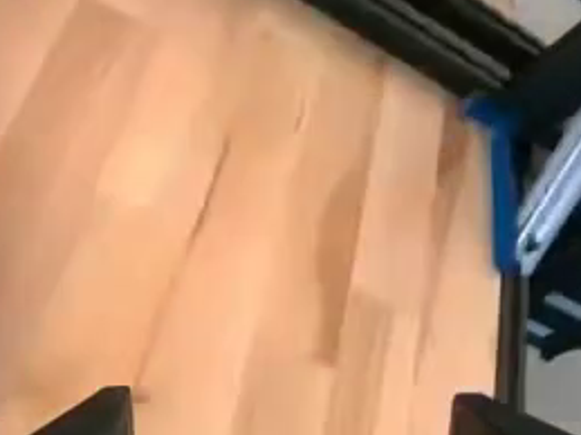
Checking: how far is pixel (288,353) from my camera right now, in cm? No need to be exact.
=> 33
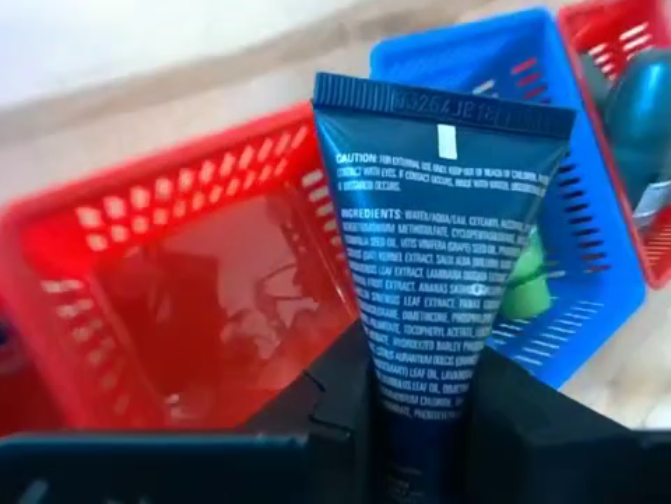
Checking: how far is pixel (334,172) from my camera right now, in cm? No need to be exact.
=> 7
